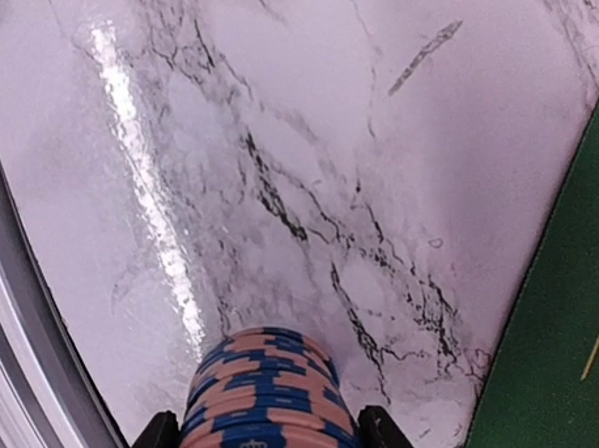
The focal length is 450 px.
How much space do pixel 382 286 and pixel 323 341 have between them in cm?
2.2

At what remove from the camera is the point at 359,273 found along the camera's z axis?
0.118 m

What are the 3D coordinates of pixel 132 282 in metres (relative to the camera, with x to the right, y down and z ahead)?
(-0.045, 0.016, 0.117)

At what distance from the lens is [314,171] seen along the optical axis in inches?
4.42

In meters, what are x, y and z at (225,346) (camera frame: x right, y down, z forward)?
(-0.018, 0.030, 0.107)

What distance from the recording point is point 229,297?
0.118 metres

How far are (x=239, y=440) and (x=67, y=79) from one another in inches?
3.89

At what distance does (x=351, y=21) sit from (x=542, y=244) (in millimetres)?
80

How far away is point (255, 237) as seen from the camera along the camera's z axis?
115 mm

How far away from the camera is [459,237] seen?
11.6cm

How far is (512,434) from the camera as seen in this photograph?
12.8 cm

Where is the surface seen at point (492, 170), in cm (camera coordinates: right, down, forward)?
(5.2, -1.4, 11.3)

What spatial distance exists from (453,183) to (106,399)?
0.393 feet

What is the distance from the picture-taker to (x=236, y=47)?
0.346ft

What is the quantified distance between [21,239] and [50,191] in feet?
0.065

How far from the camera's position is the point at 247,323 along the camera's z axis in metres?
0.120

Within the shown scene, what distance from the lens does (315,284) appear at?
118 mm

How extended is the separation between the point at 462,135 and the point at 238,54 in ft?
0.200
